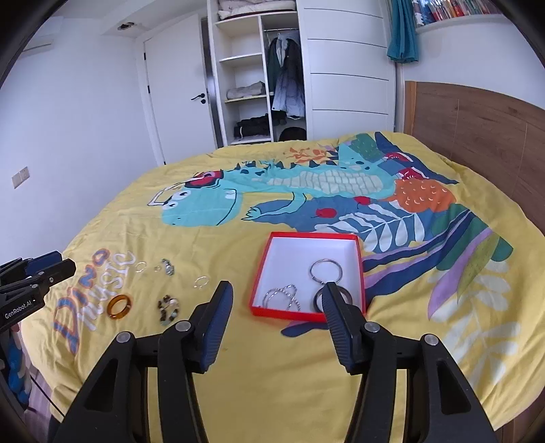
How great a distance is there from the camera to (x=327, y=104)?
133.1cm

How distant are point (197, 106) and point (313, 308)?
83.50 inches

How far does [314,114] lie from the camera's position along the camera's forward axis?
138.6cm

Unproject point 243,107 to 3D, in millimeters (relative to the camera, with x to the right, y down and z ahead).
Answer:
(-329, -1204, 1758)

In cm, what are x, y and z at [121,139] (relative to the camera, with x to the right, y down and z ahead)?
(-162.4, -96.7, 158.8)

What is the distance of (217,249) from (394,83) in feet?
5.699

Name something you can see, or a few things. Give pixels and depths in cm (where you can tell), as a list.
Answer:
- open wardrobe (259, 85): 144.9 cm
- bedspread (238, 358): 30.0 cm
- white door (177, 85): 160.0 cm
- wooden headboard (477, 136)

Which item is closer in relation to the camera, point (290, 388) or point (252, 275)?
point (290, 388)

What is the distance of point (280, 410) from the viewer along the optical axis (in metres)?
0.224

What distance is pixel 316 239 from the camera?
1.584ft

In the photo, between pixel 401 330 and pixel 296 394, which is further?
pixel 401 330

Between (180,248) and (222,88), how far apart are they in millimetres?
1443

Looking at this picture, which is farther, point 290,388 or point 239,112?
point 239,112

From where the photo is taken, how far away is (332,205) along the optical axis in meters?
0.627

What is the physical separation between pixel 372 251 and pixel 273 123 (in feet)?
4.806

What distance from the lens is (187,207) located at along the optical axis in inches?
28.25

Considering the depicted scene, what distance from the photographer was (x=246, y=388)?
0.255m

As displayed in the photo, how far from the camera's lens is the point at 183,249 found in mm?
531
